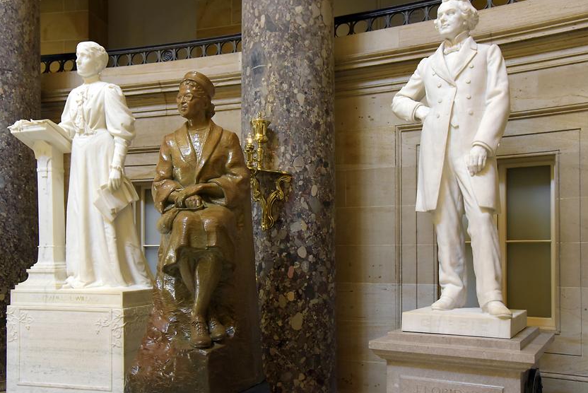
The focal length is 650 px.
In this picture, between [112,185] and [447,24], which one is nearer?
[447,24]

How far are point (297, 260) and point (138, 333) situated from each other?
54.4 inches

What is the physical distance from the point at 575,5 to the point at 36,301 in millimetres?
4935

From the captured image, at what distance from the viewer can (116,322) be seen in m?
4.90

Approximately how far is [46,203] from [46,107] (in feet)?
8.66

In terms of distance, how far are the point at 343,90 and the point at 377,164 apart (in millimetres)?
810

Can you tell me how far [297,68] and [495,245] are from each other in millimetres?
2413

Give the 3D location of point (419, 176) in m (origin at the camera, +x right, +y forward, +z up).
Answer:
(0.83, 4.30, 0.13)

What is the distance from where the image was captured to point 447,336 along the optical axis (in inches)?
151

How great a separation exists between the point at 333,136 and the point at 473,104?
1.85 m

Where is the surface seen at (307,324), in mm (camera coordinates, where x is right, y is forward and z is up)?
(108, 5374, -1052)

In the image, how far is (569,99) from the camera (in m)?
5.34

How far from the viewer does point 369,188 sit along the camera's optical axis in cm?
619

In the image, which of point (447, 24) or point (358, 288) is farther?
point (358, 288)

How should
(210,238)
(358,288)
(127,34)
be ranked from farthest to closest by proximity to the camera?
(127,34)
(358,288)
(210,238)

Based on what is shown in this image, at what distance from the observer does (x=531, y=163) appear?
224 inches

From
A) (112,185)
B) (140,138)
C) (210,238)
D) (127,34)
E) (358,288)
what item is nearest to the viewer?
(210,238)

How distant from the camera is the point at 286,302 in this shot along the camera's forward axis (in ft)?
17.5

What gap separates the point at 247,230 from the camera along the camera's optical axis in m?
4.55

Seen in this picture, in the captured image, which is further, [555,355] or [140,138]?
[140,138]

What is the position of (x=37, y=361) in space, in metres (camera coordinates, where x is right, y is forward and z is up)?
(-1.98, 5.06, -1.28)

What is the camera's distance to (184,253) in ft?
13.7

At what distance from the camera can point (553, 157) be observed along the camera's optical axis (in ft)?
18.1
